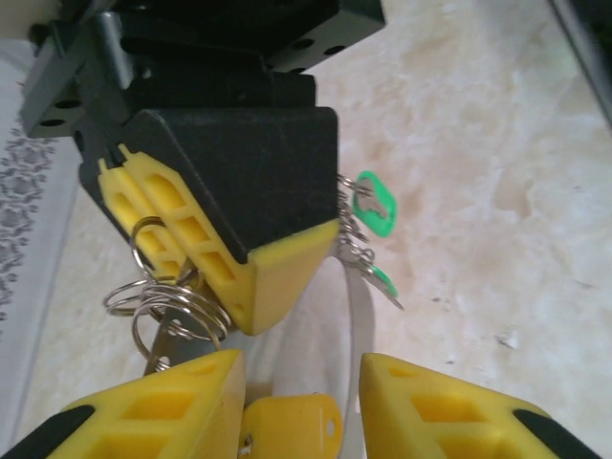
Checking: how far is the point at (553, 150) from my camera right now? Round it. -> Somewhere near 29 centimetres.
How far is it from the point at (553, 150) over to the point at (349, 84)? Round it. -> About 22 centimetres.
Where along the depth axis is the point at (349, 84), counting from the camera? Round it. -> 42 centimetres.
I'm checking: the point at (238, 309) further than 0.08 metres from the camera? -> Yes
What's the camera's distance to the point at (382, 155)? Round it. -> Estimated at 37 centimetres.
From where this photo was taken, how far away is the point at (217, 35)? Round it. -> Roughly 9 centimetres.
